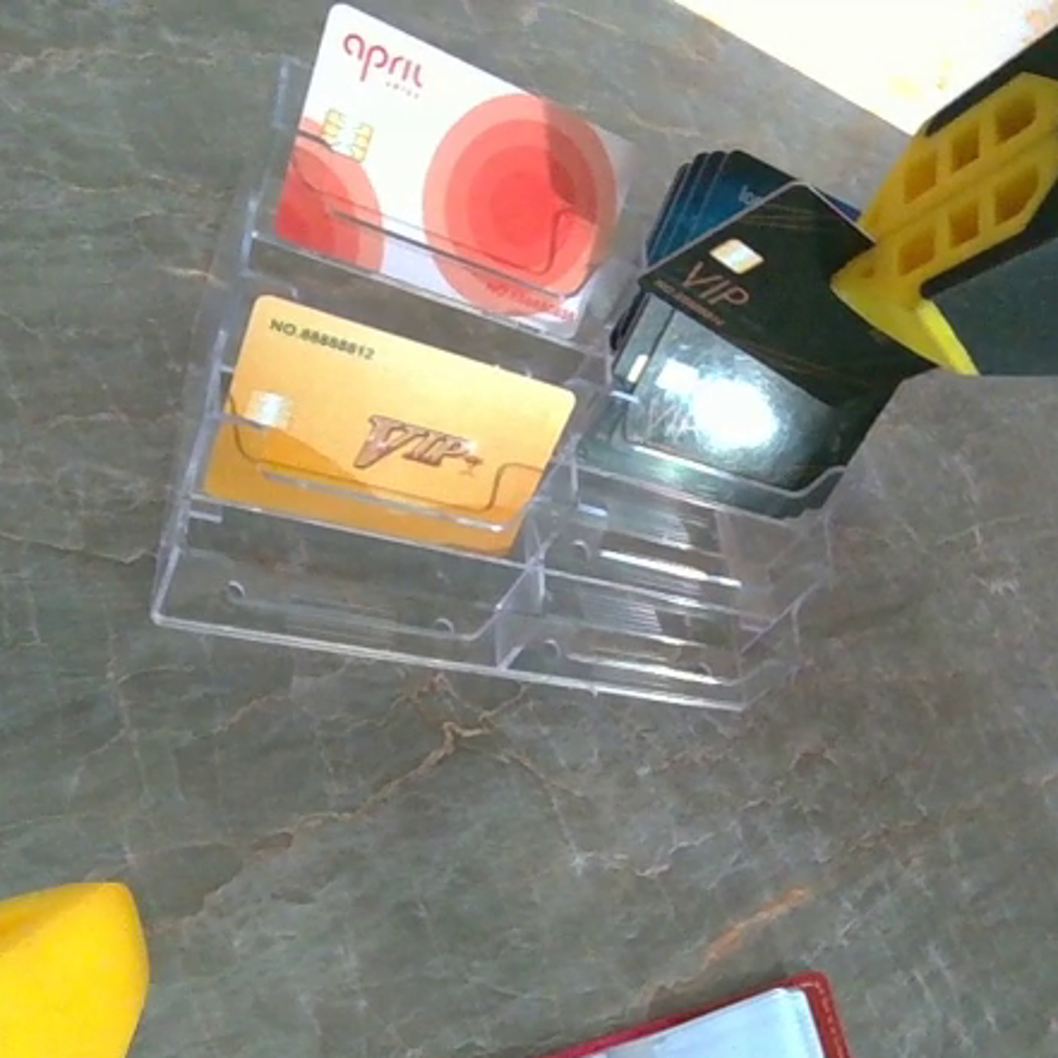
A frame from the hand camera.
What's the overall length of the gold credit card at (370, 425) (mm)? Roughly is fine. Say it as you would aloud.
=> Eighty-six millimetres
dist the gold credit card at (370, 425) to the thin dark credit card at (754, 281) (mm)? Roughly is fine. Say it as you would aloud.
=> One hundred four millimetres
